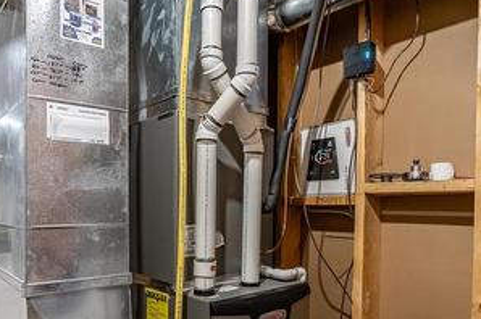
Q: Are the camera and the wooden stud at pixel (368, 227) separated by more than 0.66 m? Write 1 for yes and 0 for no.
A: 1
Q: Give me the depth of the white appliance at pixel (330, 158). (in m)
A: 1.71
Q: How far is the wooden shelf at pixel (423, 187) to the white appliance at pixel (330, 158) (m)?
A: 0.42
Q: which is deeper point (110, 223) or point (401, 316)
A: point (401, 316)
